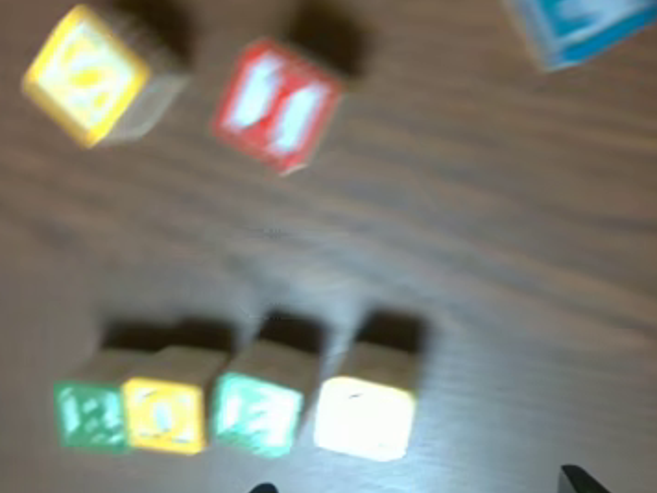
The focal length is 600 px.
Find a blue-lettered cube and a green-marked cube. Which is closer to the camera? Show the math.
Blue-lettered cube: pixel (578, 12), depth ≈ 16.2 cm
Green-marked cube: pixel (257, 407), depth ≈ 22.0 cm
Comparison: 16.2 < 22.0
Answer: blue-lettered cube
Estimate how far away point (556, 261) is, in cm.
21.8
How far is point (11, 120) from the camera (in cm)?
22.6
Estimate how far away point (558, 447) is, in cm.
24.5
